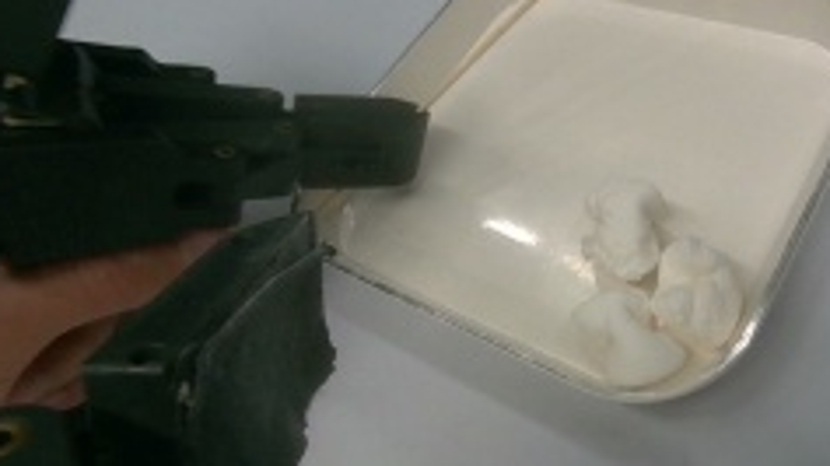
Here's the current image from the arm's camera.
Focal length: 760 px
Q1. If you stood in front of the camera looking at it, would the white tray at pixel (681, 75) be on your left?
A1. yes

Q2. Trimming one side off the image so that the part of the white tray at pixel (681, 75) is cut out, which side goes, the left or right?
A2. right

